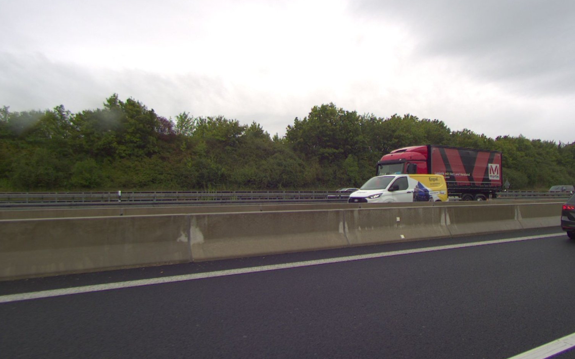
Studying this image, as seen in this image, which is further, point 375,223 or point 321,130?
point 321,130

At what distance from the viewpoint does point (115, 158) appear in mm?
46532

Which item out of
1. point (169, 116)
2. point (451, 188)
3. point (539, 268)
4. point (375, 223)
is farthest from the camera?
point (169, 116)

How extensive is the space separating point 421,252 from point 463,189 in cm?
1224

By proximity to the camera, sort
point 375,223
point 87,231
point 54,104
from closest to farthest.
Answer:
point 87,231, point 375,223, point 54,104

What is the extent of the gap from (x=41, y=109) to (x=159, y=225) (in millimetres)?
52534

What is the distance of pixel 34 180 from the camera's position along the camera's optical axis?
41040 millimetres

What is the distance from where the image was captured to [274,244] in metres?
7.45

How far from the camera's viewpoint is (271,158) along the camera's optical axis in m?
53.2

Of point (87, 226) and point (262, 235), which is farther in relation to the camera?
point (262, 235)

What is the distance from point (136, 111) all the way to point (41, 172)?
13.3m

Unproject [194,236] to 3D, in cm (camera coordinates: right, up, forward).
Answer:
(-167, -98, 680)

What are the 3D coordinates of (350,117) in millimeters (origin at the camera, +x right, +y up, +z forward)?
(10501, 9933, 62302)

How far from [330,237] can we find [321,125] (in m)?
51.3

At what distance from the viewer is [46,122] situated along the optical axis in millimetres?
45102

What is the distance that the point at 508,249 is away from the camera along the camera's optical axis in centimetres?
810

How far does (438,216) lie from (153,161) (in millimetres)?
42566

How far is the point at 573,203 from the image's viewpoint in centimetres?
903

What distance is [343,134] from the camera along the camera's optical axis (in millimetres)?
60283

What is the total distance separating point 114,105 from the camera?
154 ft

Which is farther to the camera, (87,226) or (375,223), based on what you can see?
(375,223)

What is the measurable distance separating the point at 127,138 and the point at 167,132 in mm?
6013

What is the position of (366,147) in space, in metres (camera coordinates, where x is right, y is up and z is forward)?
(13.04, 5.17, 61.82)
